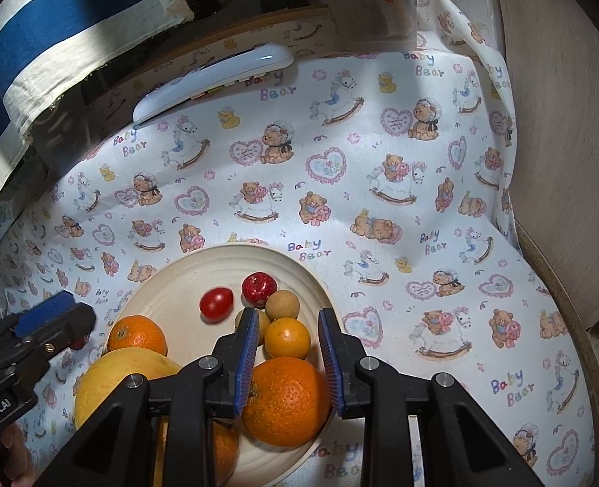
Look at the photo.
**Question:** Estimate the camera's range to the spot at (x=254, y=463). Report lengths in m. Tell me briefly.
**Answer:** Around 0.102 meters.

**Question:** Between the spot at (x=254, y=463) and the spot at (x=116, y=376), how far is it (m)? Tell me briefly.
**Answer:** About 0.092 meters, straight-line.

**Question:** How far back from the lens is the spot at (x=280, y=92) (m)? Tell me briefly.
**Answer:** 0.167 meters.

**Question:** Can you measure the spot at (x=276, y=225) to the spot at (x=256, y=214) (m)? Tell me briefly.
**Answer:** Roughly 0.023 meters.

**Question:** In terms of distance to the camera, which is greater: the spot at (x=437, y=387) or the spot at (x=276, y=225)? Tell me briefly.
**Answer:** the spot at (x=276, y=225)

